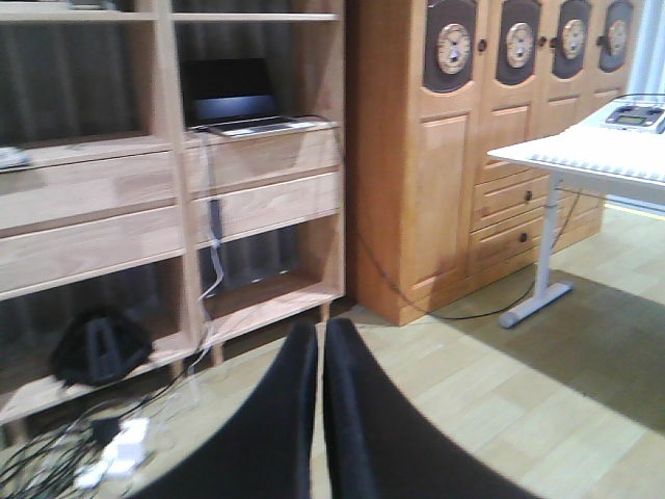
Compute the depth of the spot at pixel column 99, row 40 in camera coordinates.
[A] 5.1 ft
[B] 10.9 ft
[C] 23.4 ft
[A]
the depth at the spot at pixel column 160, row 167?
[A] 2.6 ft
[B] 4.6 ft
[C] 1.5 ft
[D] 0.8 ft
[B]
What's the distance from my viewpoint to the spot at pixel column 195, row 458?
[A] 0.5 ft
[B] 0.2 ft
[B]
